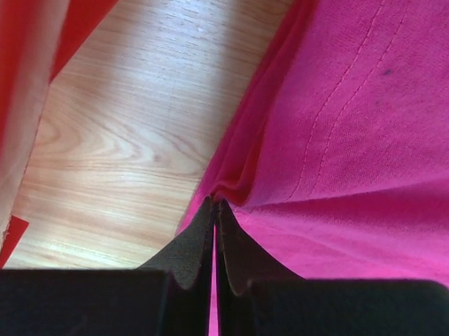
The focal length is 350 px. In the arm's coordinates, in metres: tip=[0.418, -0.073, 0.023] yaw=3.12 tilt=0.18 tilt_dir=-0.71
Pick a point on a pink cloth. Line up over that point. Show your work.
Pink cloth: pixel (354, 160)
Where the gripper would land: (217, 196)
Gap right in the picture ≈ 0.051 m
Gap up in the picture ≈ 0.028 m
Picture right, in the arm's axes = (cos(yaw), sin(yaw)) = (cos(3.12), sin(3.12)) = (-1.000, 0.022)
Picture up, in the arm's axes = (-sin(yaw), cos(yaw)) = (-0.022, -1.000)
Move = gap right · picture right + gap up · picture up = 0.051 · (-1.000, 0.022) + 0.028 · (-0.022, -1.000) = (-0.052, -0.027) m
Target = tip + move = (0.418, -0.073) + (-0.052, -0.027) = (0.366, -0.100) m
Length of the move = √((-0.052)² + (-0.027)²) = 0.059 m
Lined up already (within 0.02 m)? 0.059 ≥ 0.02, so no
